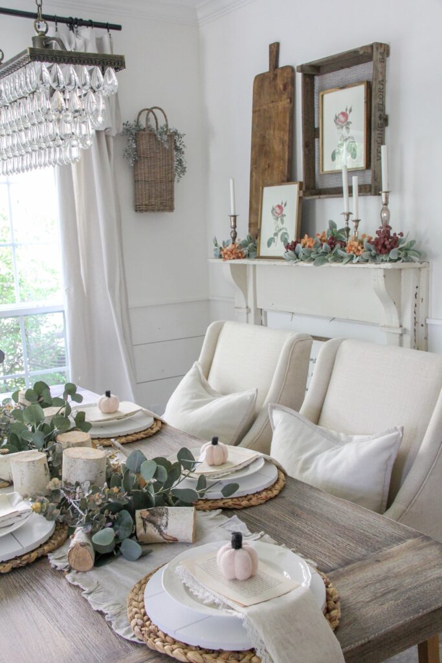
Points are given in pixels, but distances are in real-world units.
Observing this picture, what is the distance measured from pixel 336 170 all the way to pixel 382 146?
409 millimetres

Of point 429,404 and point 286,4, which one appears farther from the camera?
point 286,4

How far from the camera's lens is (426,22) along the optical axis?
277cm

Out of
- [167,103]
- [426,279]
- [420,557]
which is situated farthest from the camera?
[167,103]

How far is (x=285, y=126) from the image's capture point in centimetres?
350

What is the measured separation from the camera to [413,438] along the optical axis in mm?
1895

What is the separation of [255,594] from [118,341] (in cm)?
299

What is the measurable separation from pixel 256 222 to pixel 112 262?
2.85 feet

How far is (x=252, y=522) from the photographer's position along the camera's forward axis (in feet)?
4.83

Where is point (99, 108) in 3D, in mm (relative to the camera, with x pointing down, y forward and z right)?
(-629, 1876, -343)

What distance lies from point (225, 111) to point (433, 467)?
287 cm

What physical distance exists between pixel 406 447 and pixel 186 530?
814mm

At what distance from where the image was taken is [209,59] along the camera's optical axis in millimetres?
4152

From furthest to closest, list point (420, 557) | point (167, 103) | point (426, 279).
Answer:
point (167, 103) > point (426, 279) > point (420, 557)

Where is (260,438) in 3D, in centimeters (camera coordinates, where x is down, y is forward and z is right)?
(39, 242, 14)

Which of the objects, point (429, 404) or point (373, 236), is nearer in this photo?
point (429, 404)

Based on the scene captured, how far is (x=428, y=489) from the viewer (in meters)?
1.81

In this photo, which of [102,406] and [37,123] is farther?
[102,406]

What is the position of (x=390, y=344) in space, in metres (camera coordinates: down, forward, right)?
(0.06, 2.94, 0.75)

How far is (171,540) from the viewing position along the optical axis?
1.35 meters

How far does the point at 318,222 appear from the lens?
3449 millimetres

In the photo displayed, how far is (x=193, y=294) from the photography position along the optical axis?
441cm

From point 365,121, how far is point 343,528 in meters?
2.10
